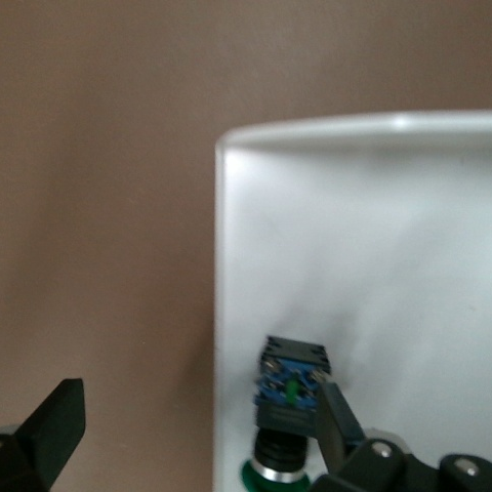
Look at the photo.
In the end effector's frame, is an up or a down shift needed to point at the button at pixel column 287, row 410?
down
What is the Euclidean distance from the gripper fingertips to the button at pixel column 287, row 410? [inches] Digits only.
2.3
